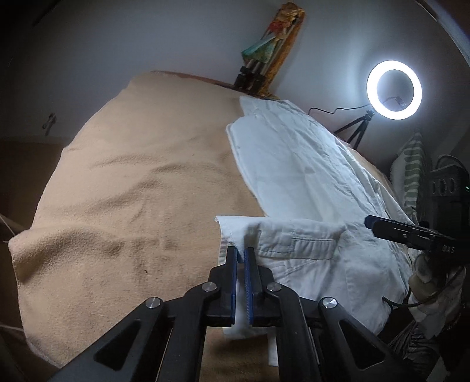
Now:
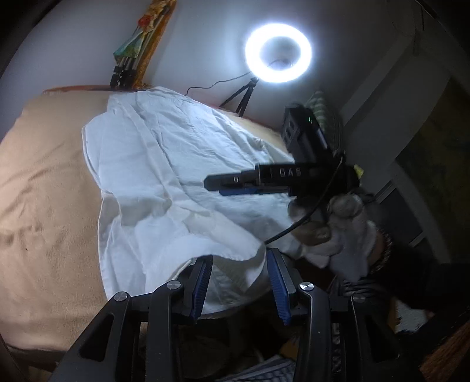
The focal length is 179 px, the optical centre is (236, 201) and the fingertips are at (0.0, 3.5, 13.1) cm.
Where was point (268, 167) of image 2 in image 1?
[437, 241]
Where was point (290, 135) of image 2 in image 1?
[442, 192]
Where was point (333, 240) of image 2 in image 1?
[436, 303]
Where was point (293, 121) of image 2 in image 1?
[455, 183]
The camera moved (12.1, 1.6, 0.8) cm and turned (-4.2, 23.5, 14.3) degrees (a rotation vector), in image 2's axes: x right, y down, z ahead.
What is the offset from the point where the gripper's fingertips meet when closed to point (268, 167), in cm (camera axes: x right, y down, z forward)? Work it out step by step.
In image 1: (437, 241)
Lens distortion: too large to triangulate
Depth ≈ 15.3 cm
Right of the camera = (x - centre x) × depth / focal length = (268 - 236) × 15.3 / 179 = 2.7 cm
Down from the camera = (y - centre y) × depth / focal length = (167 - 201) × 15.3 / 179 = -2.9 cm
Offset = (right, down, depth) - fingertips = (2.7, -2.9, 15.3) - (0.0, 3.5, 13.1) = (2.7, -6.4, 2.2) cm
Between the fingers? no
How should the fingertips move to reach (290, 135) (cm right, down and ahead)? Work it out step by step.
In image 1: (442, 192)
Lens distortion: too large to triangulate
Depth ≈ 21.6 cm
Right of the camera ≈ 7.0 cm
Down from the camera ≈ -8.7 cm
Offset = (right, down, depth) - fingertips = (7.0, -8.7, 21.6) - (0.0, 3.5, 13.1) = (7.0, -12.2, 8.5) cm
Between the fingers? no
